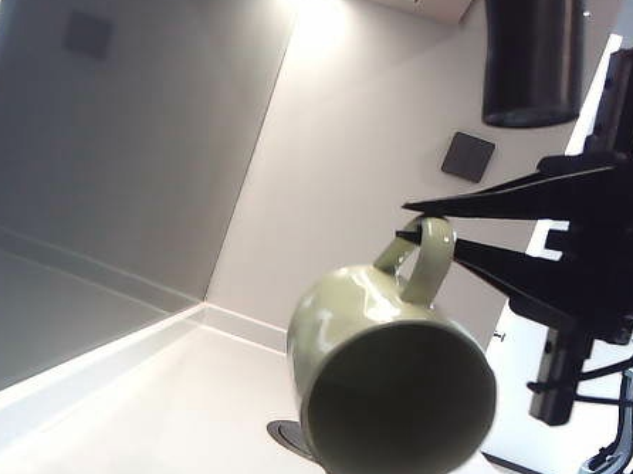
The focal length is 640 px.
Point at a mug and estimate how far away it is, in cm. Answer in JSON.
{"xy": [393, 382], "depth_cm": 35.8}
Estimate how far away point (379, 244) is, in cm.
132.8
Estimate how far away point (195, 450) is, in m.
0.698
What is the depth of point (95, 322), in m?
0.755
